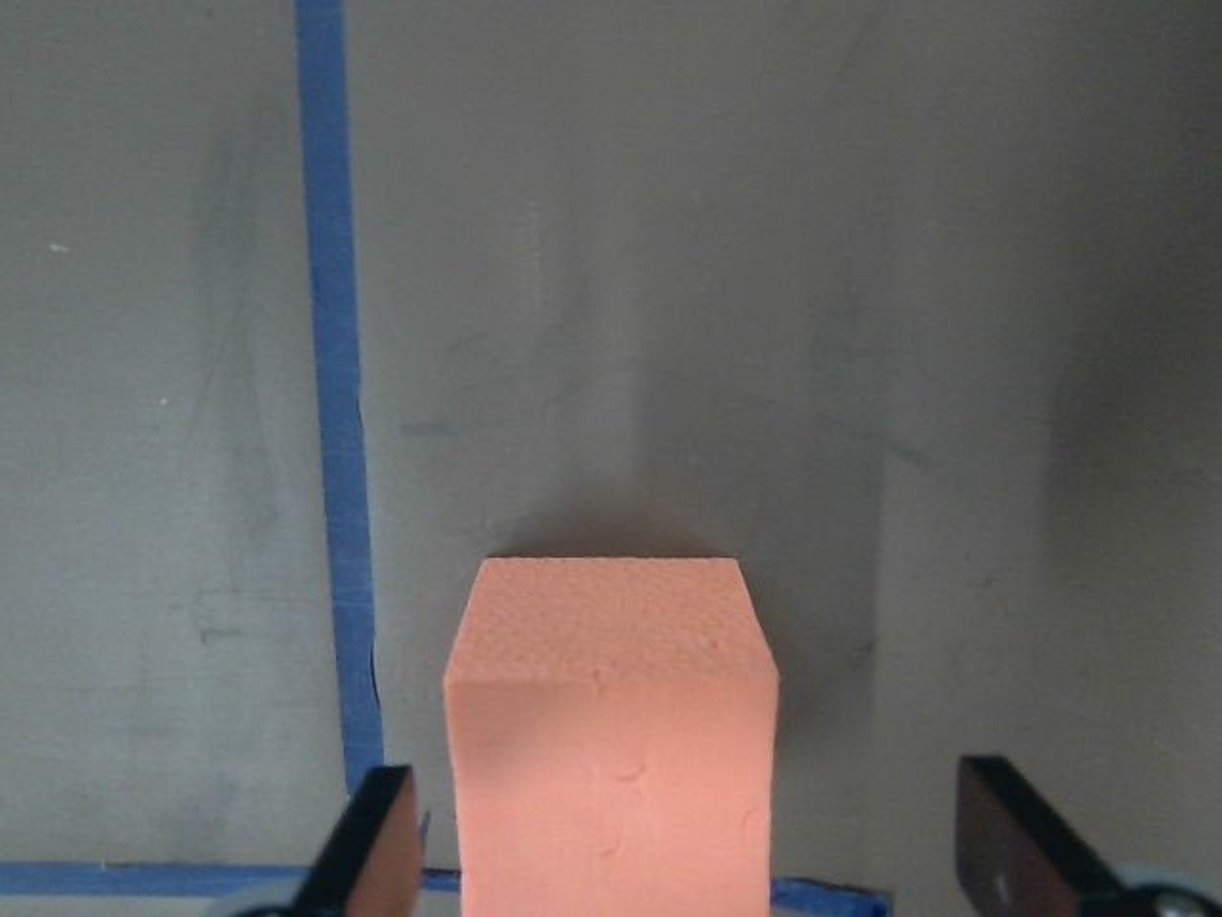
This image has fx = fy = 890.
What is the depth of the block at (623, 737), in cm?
15.5
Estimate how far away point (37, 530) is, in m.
0.21
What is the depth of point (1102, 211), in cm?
18.9
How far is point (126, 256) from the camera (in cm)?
19.2
